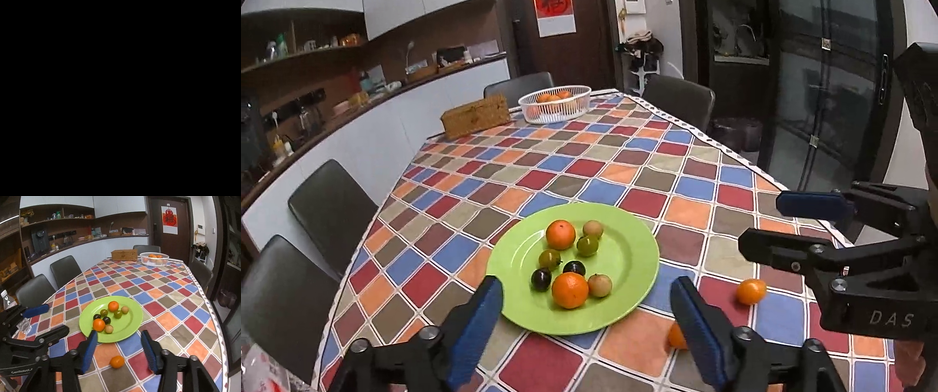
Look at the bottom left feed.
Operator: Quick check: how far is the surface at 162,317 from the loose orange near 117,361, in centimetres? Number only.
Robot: 21.9
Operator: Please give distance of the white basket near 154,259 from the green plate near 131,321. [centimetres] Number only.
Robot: 58.2
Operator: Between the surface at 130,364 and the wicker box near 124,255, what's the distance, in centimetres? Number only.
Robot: 92.6
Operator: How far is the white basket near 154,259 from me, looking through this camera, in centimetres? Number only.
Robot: 72.4
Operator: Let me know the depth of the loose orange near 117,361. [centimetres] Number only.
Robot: 19.6
